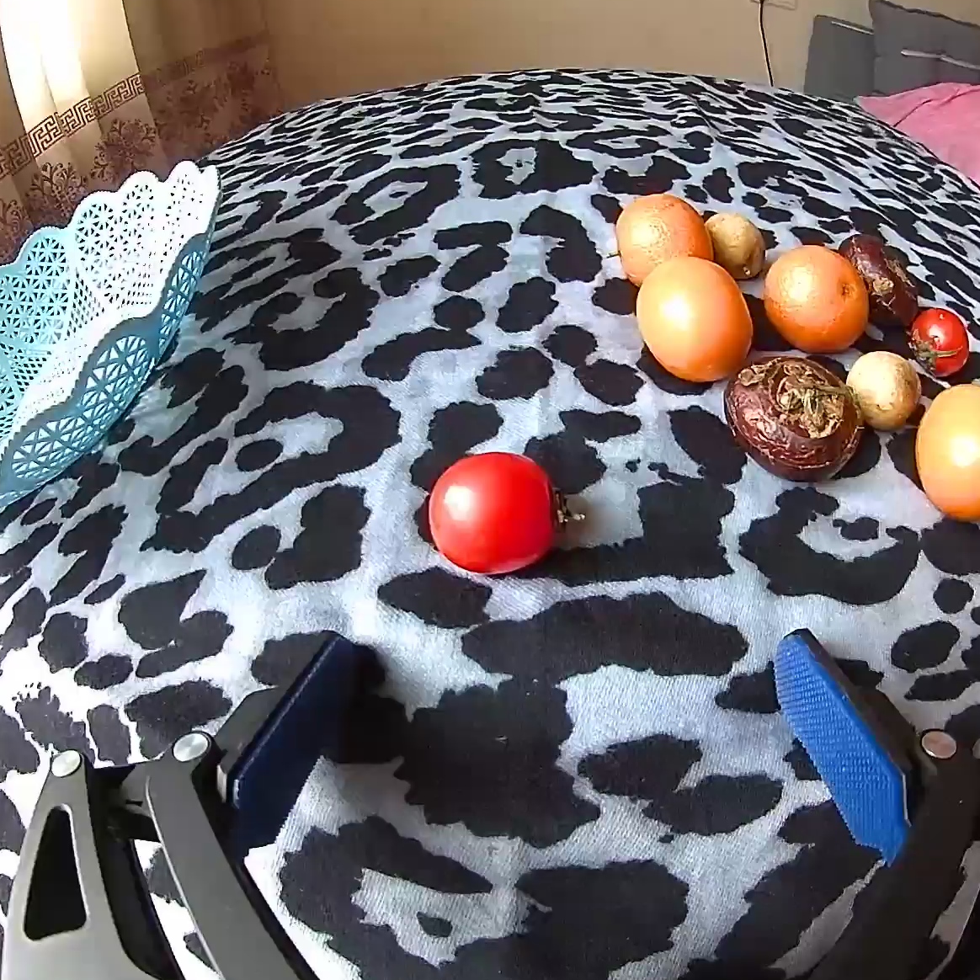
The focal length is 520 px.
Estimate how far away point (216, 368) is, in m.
0.168
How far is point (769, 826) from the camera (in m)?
0.085
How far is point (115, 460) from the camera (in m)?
0.145
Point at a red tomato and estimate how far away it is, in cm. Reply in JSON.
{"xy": [492, 504], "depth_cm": 11.0}
